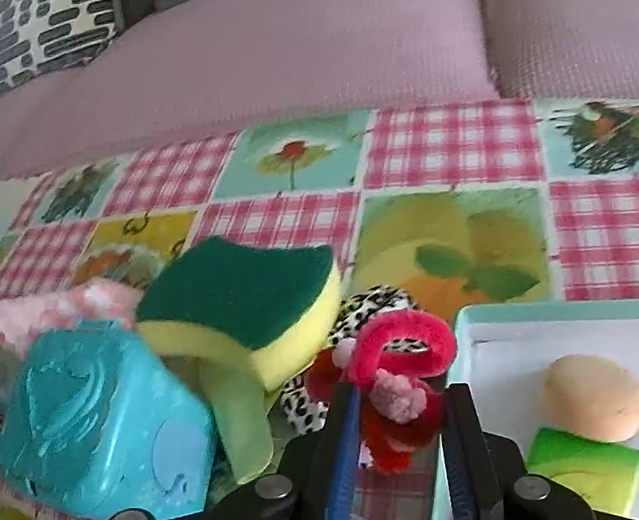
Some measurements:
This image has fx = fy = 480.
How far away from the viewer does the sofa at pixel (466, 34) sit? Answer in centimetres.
48.1 cm
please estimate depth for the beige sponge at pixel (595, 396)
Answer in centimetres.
15.7 cm
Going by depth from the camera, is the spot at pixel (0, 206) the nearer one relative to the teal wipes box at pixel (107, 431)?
No
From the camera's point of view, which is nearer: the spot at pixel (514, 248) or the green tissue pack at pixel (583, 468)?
The green tissue pack at pixel (583, 468)
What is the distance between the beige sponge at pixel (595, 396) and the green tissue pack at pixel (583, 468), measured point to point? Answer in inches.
1.1 in
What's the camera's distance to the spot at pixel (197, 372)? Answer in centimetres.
23.2 cm
